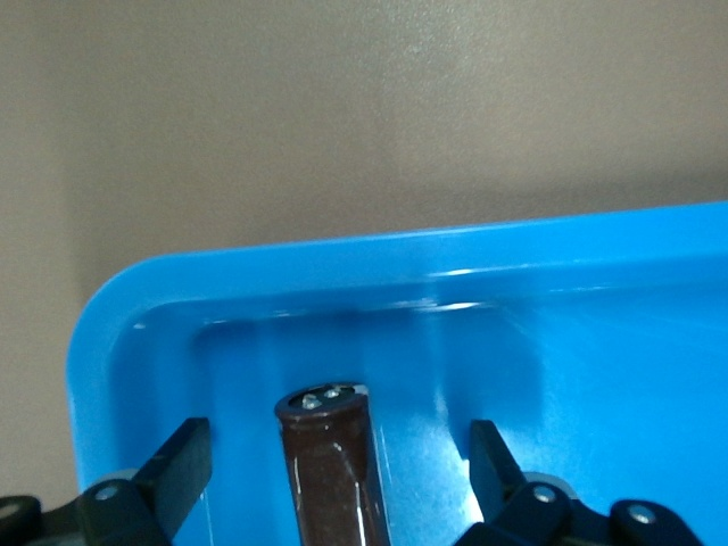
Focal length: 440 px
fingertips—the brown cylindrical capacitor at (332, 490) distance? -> 1.4 in.
